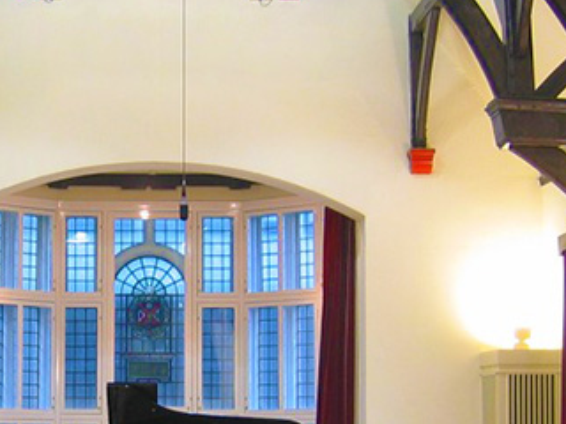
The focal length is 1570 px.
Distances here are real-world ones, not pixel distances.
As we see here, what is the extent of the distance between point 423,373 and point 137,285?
369 cm

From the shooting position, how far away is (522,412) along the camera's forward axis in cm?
1442

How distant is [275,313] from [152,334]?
1318mm

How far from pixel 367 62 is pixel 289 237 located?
2730 mm

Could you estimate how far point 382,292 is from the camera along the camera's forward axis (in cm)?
1461

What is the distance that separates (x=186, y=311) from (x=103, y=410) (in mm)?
1371

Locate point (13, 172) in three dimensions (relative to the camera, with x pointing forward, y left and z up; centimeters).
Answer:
(1423, 246, 36)

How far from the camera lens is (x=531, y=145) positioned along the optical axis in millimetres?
10801

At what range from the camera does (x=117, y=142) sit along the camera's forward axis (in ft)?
47.1

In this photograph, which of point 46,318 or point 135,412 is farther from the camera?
point 46,318

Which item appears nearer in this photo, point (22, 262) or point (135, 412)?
point (135, 412)

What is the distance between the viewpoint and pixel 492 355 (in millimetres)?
14397

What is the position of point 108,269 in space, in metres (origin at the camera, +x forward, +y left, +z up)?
(16.68, 1.86, -0.61)

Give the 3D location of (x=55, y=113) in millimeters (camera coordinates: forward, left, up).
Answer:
(14300, 2079, 899)

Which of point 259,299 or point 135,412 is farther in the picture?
point 259,299

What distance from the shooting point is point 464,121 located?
14.8 meters

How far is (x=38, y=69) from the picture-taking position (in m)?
14.3

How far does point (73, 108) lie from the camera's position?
564 inches

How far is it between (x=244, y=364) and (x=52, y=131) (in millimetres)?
3779

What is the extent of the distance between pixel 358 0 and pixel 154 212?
135 inches

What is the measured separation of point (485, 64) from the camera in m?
10.8
